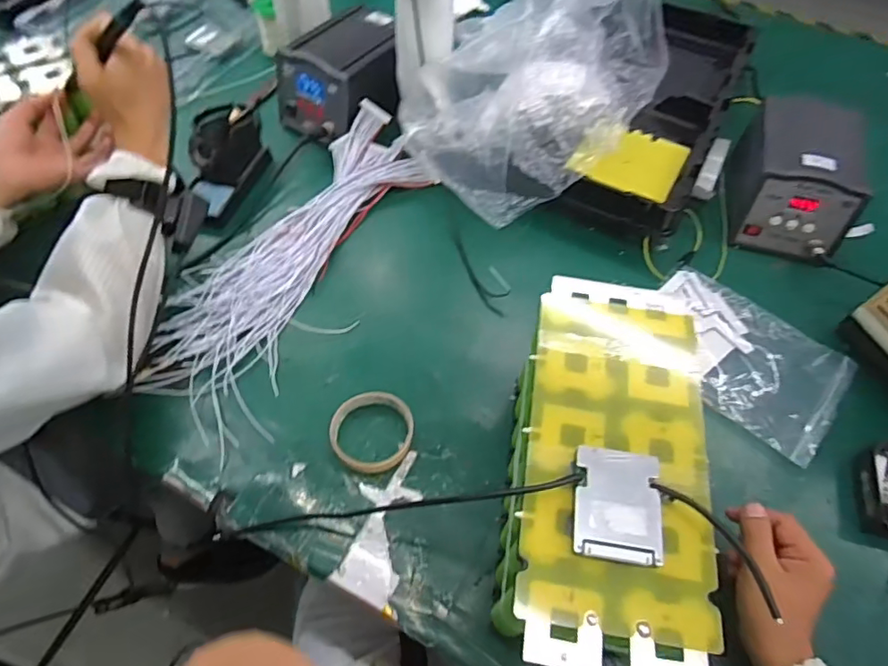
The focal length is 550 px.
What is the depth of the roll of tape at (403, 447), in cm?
56.9
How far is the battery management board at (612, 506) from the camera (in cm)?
39.6
